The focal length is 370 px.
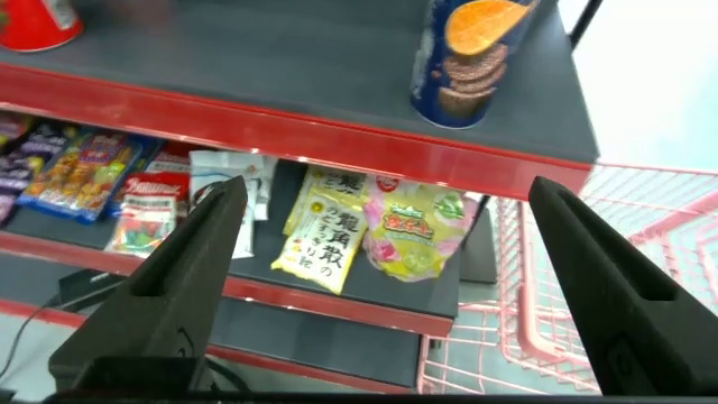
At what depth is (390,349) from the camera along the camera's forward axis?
38.72 inches

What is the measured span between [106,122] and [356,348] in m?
0.833

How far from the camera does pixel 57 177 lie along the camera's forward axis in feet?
2.345

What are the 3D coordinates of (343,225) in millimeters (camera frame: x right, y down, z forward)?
(-23, 38, 695)

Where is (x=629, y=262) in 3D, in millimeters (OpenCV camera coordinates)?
(66, 14, 88)

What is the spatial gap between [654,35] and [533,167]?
2688mm

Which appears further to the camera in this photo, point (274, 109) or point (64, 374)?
point (274, 109)

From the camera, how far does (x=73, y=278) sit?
1010 mm

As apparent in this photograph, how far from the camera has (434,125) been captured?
288mm

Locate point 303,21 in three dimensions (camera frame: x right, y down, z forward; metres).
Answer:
(-0.054, -0.190, 0.376)

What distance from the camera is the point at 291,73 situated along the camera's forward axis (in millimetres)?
321

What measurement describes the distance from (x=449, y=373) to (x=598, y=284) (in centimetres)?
104.2

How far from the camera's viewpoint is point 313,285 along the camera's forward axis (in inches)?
25.64

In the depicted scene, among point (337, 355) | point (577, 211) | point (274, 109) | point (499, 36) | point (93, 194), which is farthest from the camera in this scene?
point (337, 355)

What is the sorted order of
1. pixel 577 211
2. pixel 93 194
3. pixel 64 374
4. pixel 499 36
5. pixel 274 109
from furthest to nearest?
pixel 93 194 > pixel 274 109 > pixel 499 36 > pixel 577 211 > pixel 64 374

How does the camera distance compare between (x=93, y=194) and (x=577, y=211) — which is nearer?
(x=577, y=211)

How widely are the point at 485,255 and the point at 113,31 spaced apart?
116.0 centimetres

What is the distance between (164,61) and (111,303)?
12.42 inches

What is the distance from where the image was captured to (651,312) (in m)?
0.074

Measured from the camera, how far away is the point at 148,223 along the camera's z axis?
0.677 m

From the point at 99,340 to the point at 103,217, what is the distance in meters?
0.767

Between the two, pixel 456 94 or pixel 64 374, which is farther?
pixel 456 94

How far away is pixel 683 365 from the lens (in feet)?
0.215
